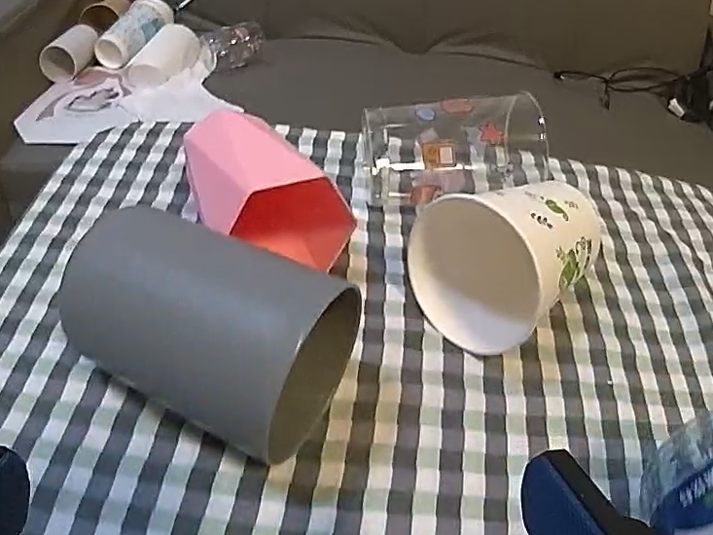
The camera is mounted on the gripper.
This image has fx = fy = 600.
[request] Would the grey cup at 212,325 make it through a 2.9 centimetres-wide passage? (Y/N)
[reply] N
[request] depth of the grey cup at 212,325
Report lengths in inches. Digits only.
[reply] 7.6
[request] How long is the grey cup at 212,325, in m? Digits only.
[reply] 0.118
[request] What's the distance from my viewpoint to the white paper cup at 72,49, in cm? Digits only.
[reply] 90.9
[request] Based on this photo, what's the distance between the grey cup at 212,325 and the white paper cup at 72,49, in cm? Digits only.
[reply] 88.1
